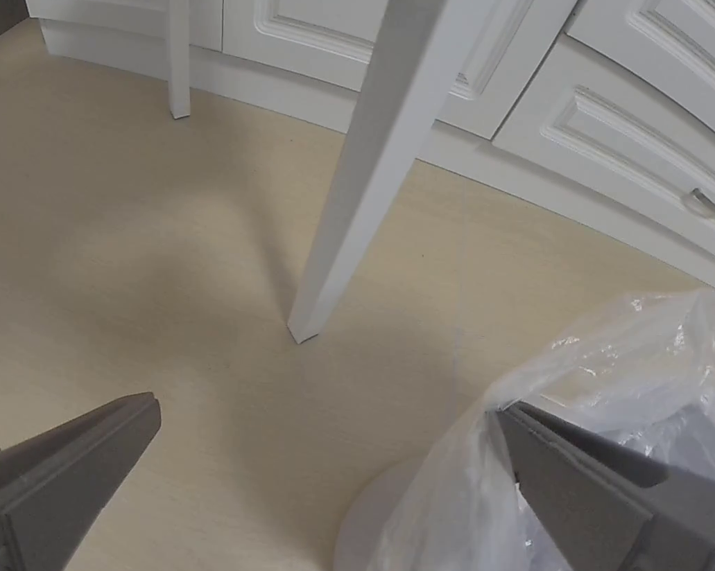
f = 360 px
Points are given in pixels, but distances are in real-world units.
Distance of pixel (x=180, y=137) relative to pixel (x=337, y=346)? Looks like 0.353 metres.
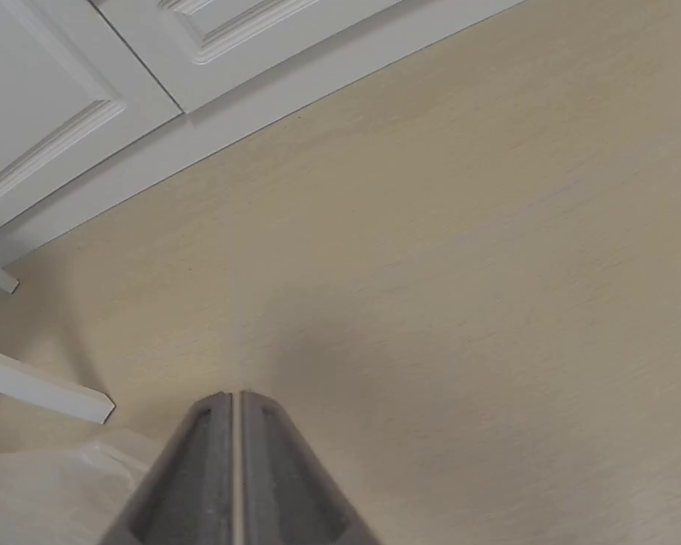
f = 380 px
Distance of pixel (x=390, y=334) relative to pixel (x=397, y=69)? Looks like 0.326 metres.
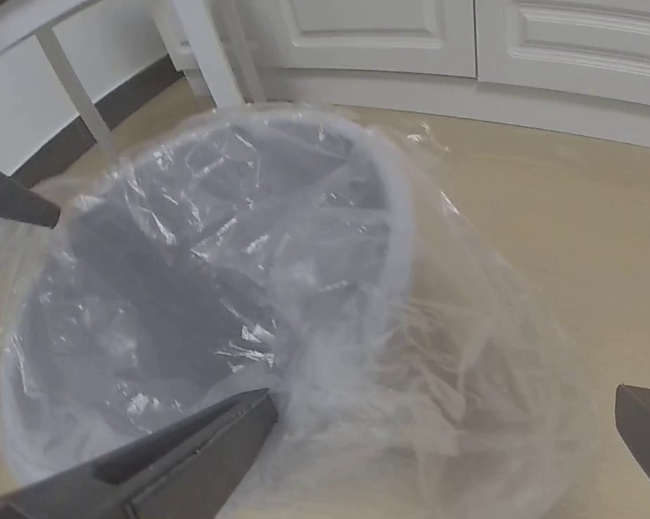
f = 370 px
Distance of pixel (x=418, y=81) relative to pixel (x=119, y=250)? Looks like 0.524 metres.
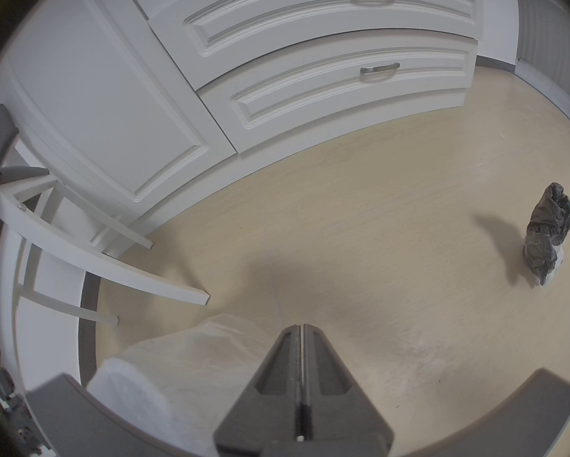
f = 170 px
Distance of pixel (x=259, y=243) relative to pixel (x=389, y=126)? Looks like 0.482 metres.
